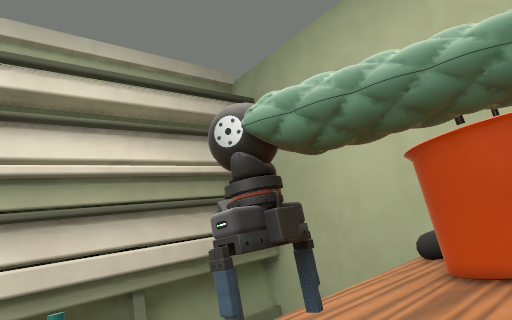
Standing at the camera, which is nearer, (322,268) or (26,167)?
(26,167)

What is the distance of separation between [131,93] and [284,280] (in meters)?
2.556

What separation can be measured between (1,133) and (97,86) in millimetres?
904

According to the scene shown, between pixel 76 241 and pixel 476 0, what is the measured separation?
343.0 centimetres

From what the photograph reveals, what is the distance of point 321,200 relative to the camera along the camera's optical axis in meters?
3.508

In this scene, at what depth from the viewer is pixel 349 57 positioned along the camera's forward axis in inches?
129.80

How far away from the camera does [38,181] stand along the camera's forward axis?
2.451 m

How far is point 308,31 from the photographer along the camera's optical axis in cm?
366.8

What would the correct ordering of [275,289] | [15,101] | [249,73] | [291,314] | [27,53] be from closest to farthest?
[291,314], [15,101], [27,53], [275,289], [249,73]

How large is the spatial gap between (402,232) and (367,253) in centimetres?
39.9

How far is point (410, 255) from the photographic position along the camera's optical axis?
9.329 feet

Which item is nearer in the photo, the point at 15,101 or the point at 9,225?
the point at 9,225

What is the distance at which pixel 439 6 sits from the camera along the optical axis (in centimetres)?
271.1

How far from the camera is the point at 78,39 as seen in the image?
3.305 metres

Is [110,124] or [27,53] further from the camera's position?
[27,53]

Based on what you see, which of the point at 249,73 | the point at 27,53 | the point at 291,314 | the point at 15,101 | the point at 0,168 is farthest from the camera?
the point at 249,73

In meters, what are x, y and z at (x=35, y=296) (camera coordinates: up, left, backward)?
(-0.921, 1.487, -2.321)

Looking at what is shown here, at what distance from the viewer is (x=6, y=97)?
2.697 meters

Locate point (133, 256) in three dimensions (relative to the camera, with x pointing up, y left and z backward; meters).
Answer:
(-0.765, 0.971, -2.729)

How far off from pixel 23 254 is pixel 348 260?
2.638 meters

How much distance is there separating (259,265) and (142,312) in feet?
5.112

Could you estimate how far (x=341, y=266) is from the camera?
3.323 m

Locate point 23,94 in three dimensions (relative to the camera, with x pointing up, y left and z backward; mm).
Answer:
(515, 1827, -2703)
